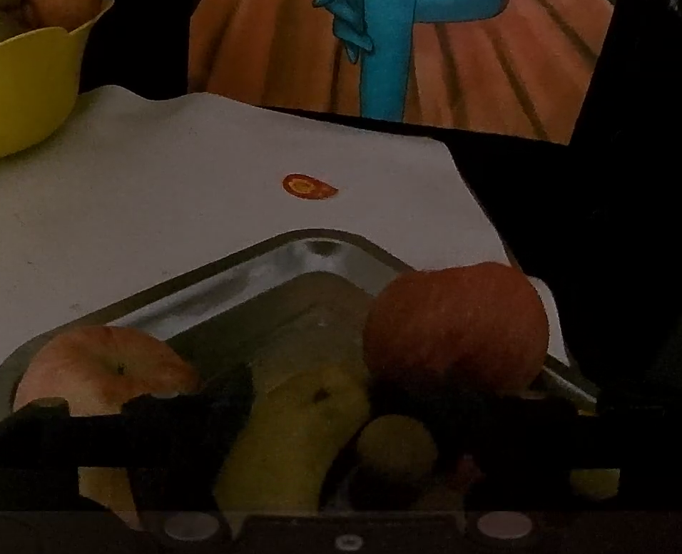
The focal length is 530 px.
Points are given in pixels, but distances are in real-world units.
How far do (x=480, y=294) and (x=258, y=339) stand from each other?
0.340ft

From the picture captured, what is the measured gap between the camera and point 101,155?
35.5 cm

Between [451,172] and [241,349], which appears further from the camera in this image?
[451,172]

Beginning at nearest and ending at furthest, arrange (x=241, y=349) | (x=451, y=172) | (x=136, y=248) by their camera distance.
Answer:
(x=241, y=349) < (x=136, y=248) < (x=451, y=172)

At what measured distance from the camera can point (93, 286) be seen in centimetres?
24.9

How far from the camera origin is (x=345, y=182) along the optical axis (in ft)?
1.246

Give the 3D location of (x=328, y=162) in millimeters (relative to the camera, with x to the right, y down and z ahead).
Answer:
(-10, -87, 402)

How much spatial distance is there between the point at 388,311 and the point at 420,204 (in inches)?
7.57

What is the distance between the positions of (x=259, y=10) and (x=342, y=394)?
1.917ft

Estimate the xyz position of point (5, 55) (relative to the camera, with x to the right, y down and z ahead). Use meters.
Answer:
(-0.201, -0.128, 0.252)

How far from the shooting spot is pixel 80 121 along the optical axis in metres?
0.392

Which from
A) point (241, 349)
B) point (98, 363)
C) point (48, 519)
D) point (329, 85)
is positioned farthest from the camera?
point (329, 85)

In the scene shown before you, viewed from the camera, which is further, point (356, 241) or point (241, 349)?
point (356, 241)

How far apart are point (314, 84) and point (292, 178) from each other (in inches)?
14.74

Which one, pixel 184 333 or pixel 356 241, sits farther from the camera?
pixel 356 241

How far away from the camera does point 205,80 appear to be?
66.9cm

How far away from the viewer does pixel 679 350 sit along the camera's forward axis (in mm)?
682

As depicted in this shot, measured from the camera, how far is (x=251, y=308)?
0.253 metres

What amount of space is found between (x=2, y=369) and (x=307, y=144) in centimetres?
30.0

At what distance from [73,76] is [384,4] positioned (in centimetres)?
44.3

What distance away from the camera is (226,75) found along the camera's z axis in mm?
669

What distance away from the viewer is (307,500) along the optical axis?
0.151 meters

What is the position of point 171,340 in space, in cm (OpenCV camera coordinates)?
(-7.5, 2.9, 22.8)
